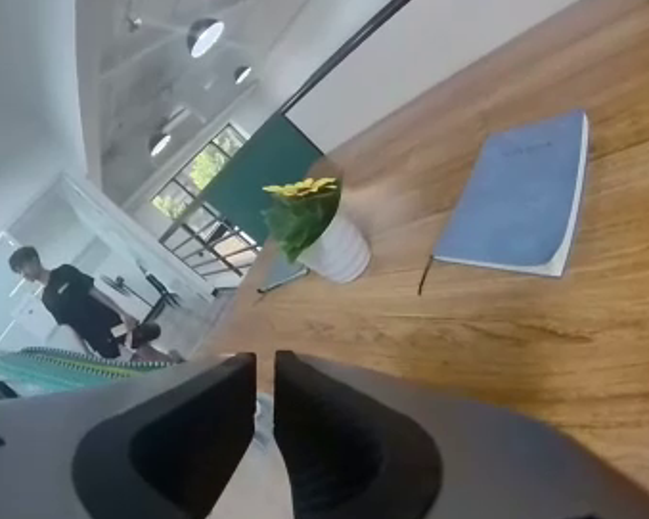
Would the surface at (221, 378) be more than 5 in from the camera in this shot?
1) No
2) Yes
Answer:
1) No
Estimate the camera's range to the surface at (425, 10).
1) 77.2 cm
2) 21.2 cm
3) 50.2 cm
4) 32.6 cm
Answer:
3) 50.2 cm
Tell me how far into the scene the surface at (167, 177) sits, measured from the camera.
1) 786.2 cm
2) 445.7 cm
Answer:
2) 445.7 cm
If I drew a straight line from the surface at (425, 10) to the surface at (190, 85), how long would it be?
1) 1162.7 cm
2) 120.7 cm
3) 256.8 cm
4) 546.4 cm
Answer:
4) 546.4 cm
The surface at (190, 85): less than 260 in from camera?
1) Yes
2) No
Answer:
1) Yes
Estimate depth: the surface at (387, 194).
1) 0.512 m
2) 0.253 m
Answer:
1) 0.512 m
